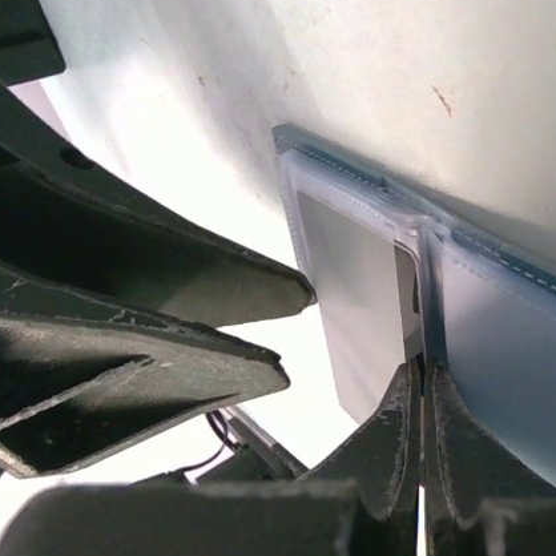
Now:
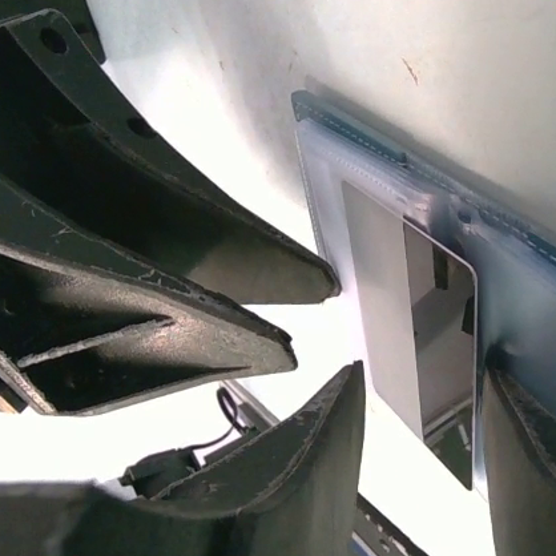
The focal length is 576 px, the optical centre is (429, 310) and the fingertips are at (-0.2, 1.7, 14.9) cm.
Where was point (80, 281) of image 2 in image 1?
[44, 333]
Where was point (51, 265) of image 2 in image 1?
[11, 322]
